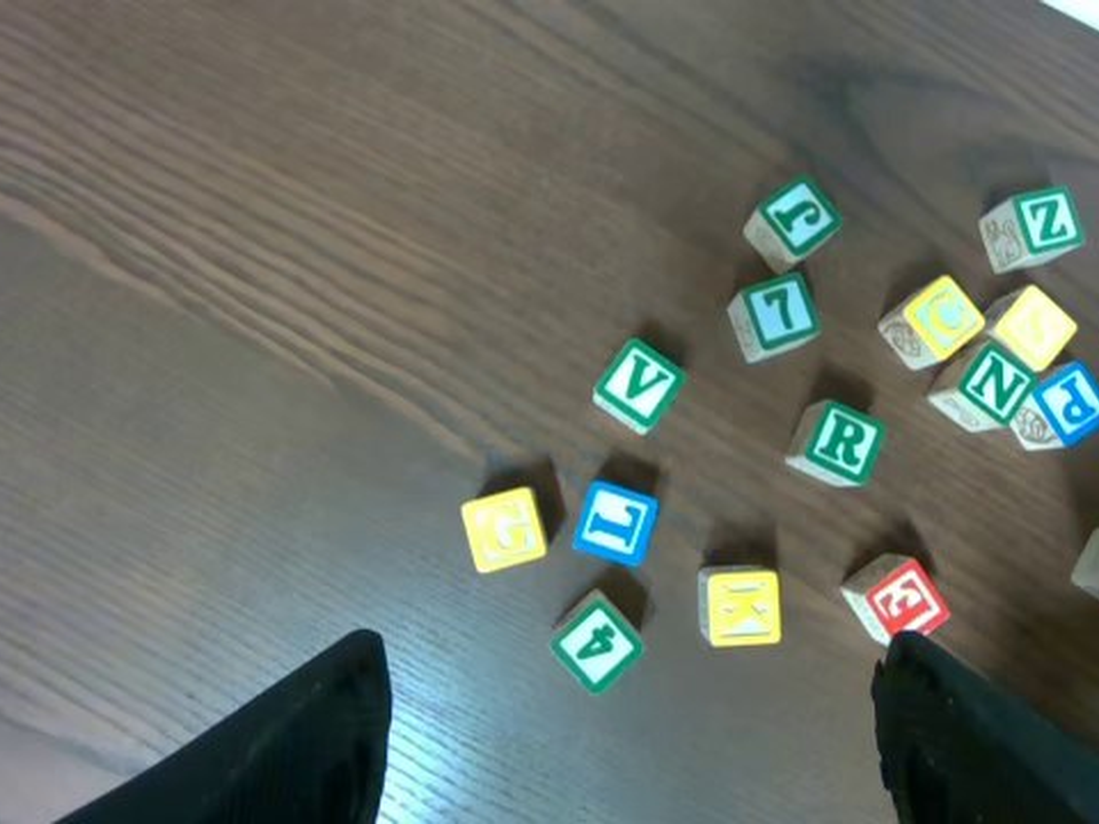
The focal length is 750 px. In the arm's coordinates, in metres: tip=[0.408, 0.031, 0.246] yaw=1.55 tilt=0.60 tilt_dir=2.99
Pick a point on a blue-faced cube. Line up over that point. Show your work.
Blue-faced cube: at (619, 511)
Going straight down, the gripper lands at: (574, 559)
Error right in the image ≈ 0.018 m
Error up in the image ≈ 0.022 m
Image right, in the arm's axes = (cos(yaw), sin(yaw)) = (cos(1.55), sin(1.55)) = (0.021, 1.000)
Image up, in the arm's axes = (-sin(yaw), cos(yaw)) = (-1.000, 0.021)
Move = error right · image right + error up · image up = 0.018 · (0.021, 1.000) + 0.022 · (-1.000, 0.021) = (-0.022, 0.018) m
New position = tip + move = (0.408, 0.031) + (-0.022, 0.018) = (0.386, 0.049) m
Length of the move = √((-0.022)² + 0.018²) = 0.028 m
Lined up to begin with (within 0.02 m)? 0.028 ≥ 0.02, so no
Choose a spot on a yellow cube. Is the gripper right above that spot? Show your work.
Yellow cube: at (502, 518)
Going straight down, the gripper lands at: (574, 559)
Error right in the image ≈ -0.031 m
Error up in the image ≈ 0.018 m
Image right, in the arm's axes = (cos(yaw), sin(yaw)) = (cos(1.55), sin(1.55)) = (0.021, 1.000)
Image up, in the arm's axes = (-sin(yaw), cos(yaw)) = (-1.000, 0.021)
Move = error right · image right + error up · image up = -0.031 · (0.021, 1.000) + 0.018 · (-1.000, 0.021) = (-0.019, -0.031) m
New position = tip + move = (0.408, 0.031) + (-0.019, -0.031) = (0.389, 0.000) m
Length of the move = √((-0.019)² + (-0.031)²) = 0.036 m
Lined up (within 0.02 m)? 0.036 ≥ 0.02, so no
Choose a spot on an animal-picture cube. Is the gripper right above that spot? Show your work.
Animal-picture cube: at (930, 328)
Going straight down, the gripper lands at: (574, 559)
Error right in the image ≈ 0.159 m
Error up in the image ≈ 0.105 m
Image right, in the arm's axes = (cos(yaw), sin(yaw)) = (cos(1.55), sin(1.55)) = (0.021, 1.000)
Image up, in the arm's axes = (-sin(yaw), cos(yaw)) = (-1.000, 0.021)
Move = error right · image right + error up · image up = 0.159 · (0.021, 1.000) + 0.105 · (-1.000, 0.021) = (-0.102, 0.161) m
New position = tip + move = (0.408, 0.031) + (-0.102, 0.161) = (0.306, 0.192) m
Length of the move = √((-0.102)² + 0.161²) = 0.191 m
Lined up (within 0.02 m)? 0.191 ≥ 0.02, so no
